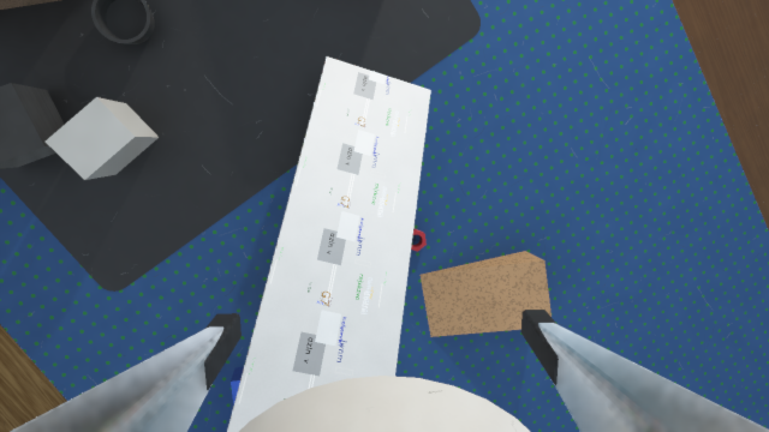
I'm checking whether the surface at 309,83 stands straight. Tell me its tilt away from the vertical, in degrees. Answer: 90°
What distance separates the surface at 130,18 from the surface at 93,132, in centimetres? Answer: 9.3 cm
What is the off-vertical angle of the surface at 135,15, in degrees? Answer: 90°
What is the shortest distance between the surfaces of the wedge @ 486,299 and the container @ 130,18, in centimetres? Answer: 27.1 cm
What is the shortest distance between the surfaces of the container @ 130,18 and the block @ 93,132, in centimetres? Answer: 3.9 cm
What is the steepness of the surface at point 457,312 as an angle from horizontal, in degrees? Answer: 20°
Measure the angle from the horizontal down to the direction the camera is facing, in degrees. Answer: 77°
